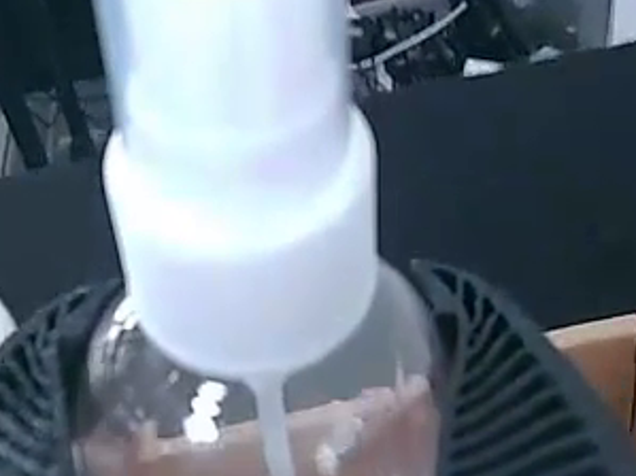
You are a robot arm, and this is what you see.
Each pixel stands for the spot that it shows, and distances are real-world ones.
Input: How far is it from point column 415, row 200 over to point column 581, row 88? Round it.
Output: 8 cm
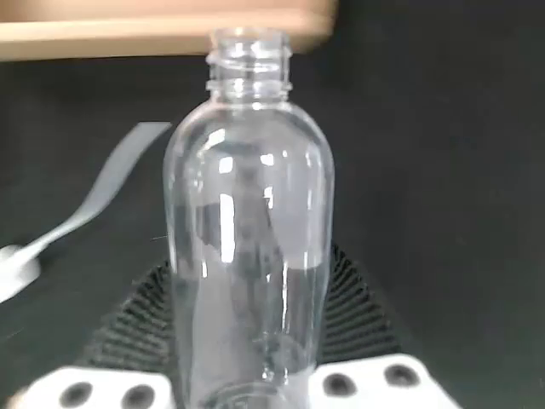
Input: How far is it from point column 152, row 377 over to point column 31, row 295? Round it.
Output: 18 cm
